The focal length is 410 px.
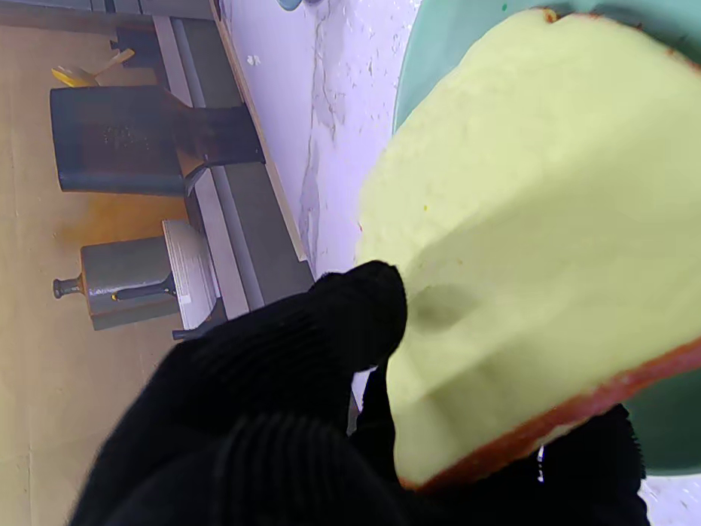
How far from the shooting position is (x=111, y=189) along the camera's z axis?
533 millimetres

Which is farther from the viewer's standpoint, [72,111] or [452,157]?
[72,111]

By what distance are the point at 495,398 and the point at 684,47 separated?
0.099 m

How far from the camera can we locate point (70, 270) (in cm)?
48.0

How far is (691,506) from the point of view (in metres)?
0.116

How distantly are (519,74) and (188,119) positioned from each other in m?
0.588

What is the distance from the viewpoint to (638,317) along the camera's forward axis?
69 millimetres

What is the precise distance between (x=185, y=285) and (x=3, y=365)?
18.0 cm

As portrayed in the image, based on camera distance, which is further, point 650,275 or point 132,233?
point 132,233

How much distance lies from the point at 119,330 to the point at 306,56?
13.59 inches

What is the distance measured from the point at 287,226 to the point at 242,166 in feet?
0.368

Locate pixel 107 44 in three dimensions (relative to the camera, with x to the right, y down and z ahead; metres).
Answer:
(-0.351, -0.316, 0.633)

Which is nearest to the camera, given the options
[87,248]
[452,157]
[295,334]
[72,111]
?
[295,334]

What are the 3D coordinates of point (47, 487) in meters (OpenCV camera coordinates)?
(-0.274, 0.204, 0.386)

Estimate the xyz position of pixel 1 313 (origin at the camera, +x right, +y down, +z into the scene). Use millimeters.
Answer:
(-357, 52, 447)

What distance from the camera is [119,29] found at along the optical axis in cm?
65.3

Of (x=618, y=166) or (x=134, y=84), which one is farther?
(x=134, y=84)

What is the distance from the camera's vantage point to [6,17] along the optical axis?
60.7 centimetres

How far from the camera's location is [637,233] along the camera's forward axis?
0.244 feet

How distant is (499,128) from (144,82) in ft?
2.124

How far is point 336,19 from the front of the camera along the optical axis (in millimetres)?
320

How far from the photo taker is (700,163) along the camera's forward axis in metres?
0.071

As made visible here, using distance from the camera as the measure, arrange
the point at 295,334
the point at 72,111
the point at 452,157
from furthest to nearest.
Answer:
the point at 72,111 > the point at 452,157 > the point at 295,334
